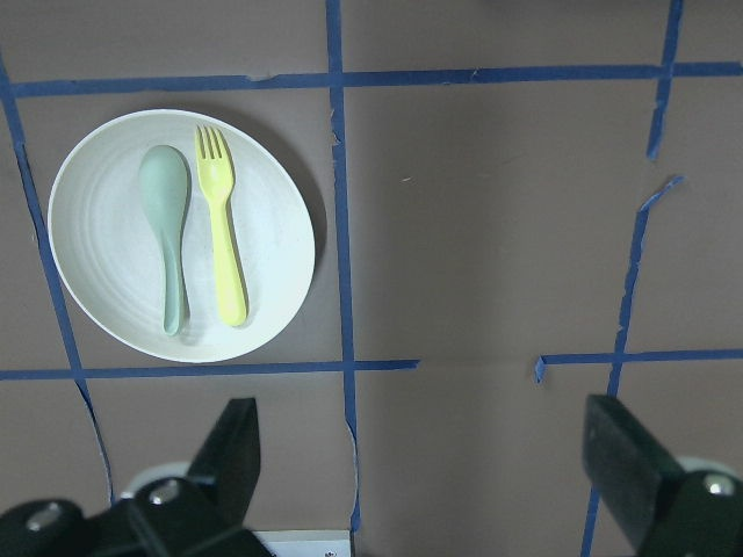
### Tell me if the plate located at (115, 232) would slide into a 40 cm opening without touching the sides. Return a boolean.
True

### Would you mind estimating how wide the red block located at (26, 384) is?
Not in frame

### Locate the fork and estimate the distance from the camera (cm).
(221, 232), 42.1 cm

